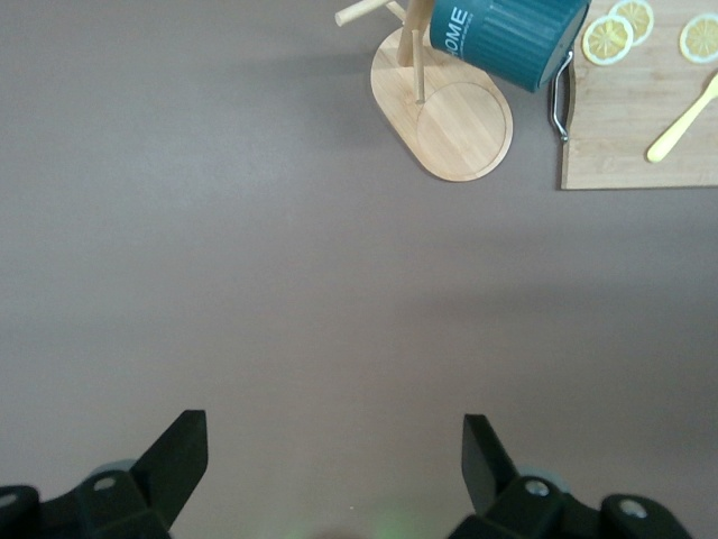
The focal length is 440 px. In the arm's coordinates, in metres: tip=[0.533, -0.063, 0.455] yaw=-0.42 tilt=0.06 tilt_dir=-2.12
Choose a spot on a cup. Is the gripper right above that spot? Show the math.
Cup: at (505, 39)
Going straight down, the gripper lands at: (357, 271)
Offset right in the image ≈ 0.119 m
Offset up in the image ≈ 0.209 m
Image right, in the arm's axes = (cos(yaw), sin(yaw)) = (cos(-0.42), sin(-0.42)) = (0.913, -0.408)
Image up, in the arm's axes = (-sin(yaw), cos(yaw)) = (0.408, 0.913)
Move = offset right × image right + offset up × image up = 0.119 × (0.913, -0.408) + 0.209 × (0.408, 0.913) = (0.194, 0.142) m
Goal = tip + move = (0.533, -0.063) + (0.194, 0.142) = (0.727, 0.079) m
Distance to move = √(0.194² + 0.142²) = 0.240 m
Lined up (within 0.02 m)? 0.240 ≥ 0.02, so no
